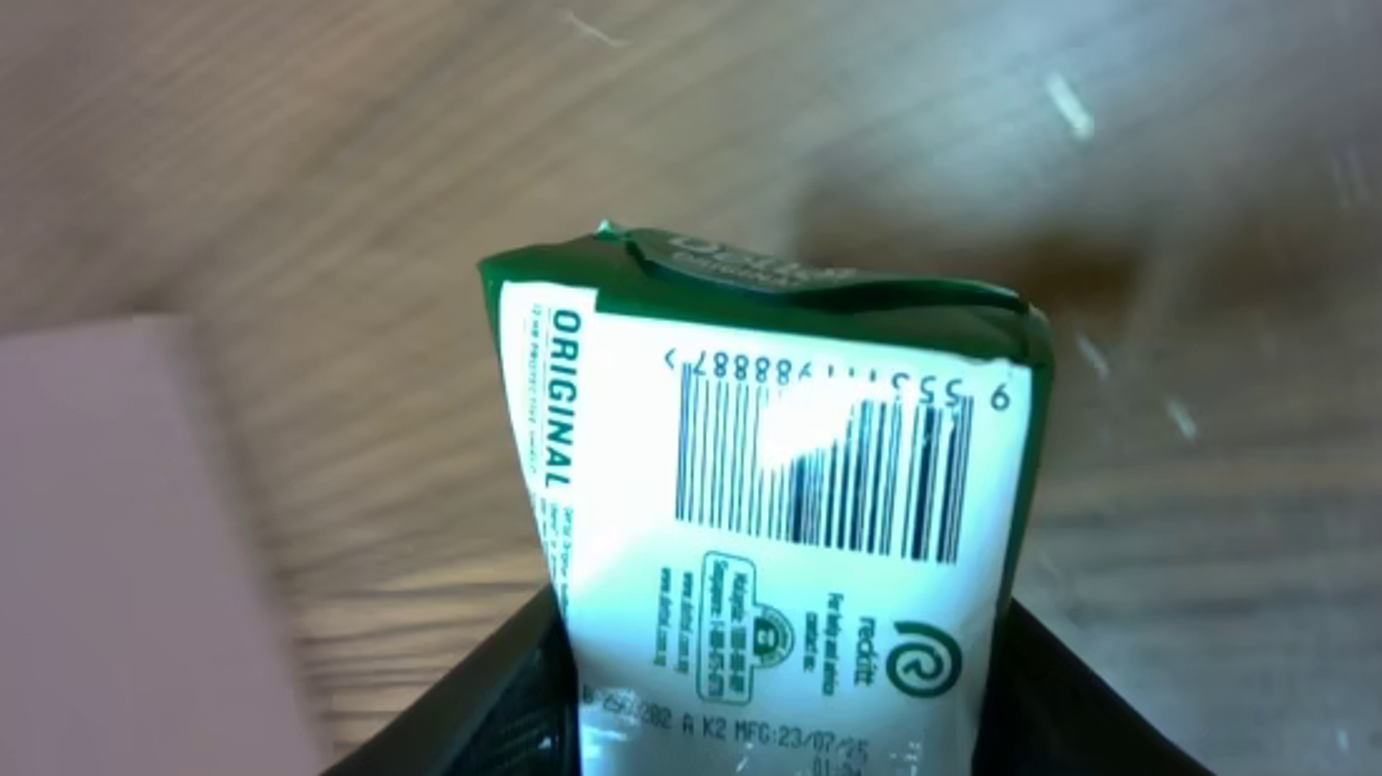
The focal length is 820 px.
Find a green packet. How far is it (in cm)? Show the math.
Pixel: (777, 411)
Edges: (534, 506), (1027, 506)
Apparent span = 1027 - 534 = 493 px
Actual span ~ 4.3 cm
Depth = focal length * actual span / apparent span = 820 * 4.3 / 493 = 7.2 cm
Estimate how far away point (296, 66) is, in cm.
19.1
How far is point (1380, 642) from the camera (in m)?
0.128
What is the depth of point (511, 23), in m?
0.167
